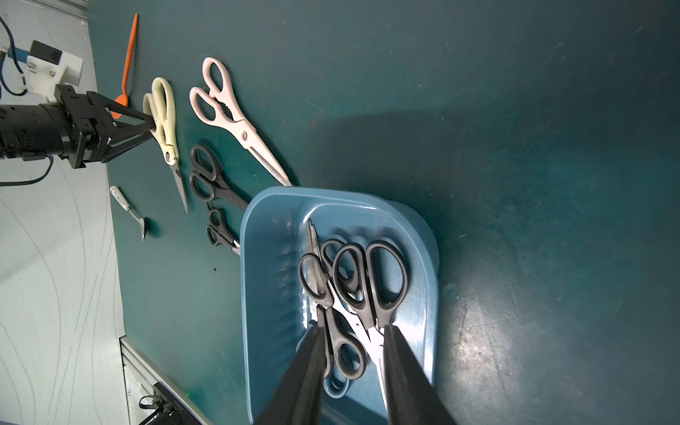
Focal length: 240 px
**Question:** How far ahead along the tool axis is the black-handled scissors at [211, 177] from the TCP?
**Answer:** 24.5 cm

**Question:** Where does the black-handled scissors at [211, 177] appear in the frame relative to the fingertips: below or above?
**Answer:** above

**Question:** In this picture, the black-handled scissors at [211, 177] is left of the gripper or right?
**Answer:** left

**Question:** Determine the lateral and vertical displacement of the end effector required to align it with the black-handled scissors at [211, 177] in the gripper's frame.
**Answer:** 18.3 cm left, 2.2 cm down

